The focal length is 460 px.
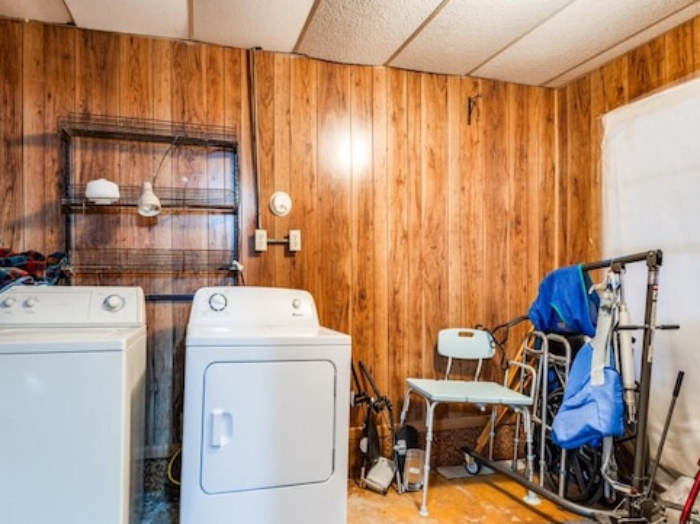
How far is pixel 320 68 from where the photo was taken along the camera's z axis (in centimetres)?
269

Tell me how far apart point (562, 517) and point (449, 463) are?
73 cm

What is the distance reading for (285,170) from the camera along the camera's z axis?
8.52 feet

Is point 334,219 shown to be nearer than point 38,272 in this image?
No

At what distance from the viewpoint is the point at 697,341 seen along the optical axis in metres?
2.16

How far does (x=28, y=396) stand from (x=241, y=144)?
1.62m

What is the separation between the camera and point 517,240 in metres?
3.03

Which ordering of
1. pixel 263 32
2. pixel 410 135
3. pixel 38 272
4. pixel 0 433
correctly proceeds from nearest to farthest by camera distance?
pixel 0 433
pixel 38 272
pixel 263 32
pixel 410 135

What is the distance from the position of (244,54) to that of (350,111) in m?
0.65

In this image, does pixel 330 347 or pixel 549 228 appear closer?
pixel 330 347

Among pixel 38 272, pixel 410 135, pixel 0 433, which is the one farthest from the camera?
pixel 410 135

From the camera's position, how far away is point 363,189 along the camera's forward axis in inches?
108

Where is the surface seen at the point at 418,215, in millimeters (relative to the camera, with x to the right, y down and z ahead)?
(410, -272, 2836)

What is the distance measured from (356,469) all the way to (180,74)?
2353mm

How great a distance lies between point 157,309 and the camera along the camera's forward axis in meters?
2.35

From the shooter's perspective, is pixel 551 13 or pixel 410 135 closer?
pixel 551 13

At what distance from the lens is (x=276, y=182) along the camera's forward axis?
102 inches

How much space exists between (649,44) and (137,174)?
2730mm

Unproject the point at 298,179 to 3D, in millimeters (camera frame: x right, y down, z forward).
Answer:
(-292, -456, 2620)

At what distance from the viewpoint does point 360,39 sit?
2.49 m

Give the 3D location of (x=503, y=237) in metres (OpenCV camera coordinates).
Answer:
(0.96, -0.15, 3.00)

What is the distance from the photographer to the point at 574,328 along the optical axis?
228 cm

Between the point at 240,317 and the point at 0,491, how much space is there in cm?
107
